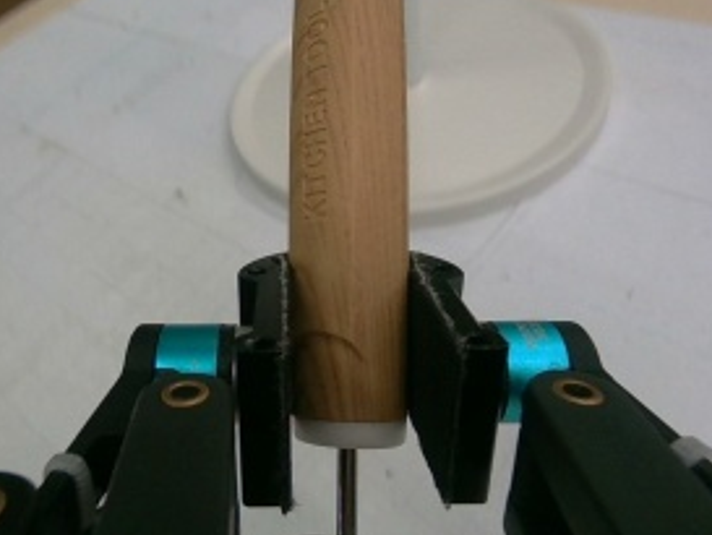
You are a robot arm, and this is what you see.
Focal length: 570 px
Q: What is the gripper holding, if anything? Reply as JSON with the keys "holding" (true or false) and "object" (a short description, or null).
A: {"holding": true, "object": "wooden handle with a white end cap and a thin metal rod"}
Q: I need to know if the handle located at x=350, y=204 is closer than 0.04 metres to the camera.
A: nope
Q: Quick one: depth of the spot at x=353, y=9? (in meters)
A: 0.107 metres
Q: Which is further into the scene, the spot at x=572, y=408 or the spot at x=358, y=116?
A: the spot at x=358, y=116
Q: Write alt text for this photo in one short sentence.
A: Black gripper jaws clamp an upright wooden handle, with a round white disc on a pale surface behind it.
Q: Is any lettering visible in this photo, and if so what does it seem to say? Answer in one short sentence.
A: Yes, there is engraved lettering that seems to read "KITCHEN TOOL", running up toward the top edge of the photo.
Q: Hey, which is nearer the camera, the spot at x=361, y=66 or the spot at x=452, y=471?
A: the spot at x=452, y=471
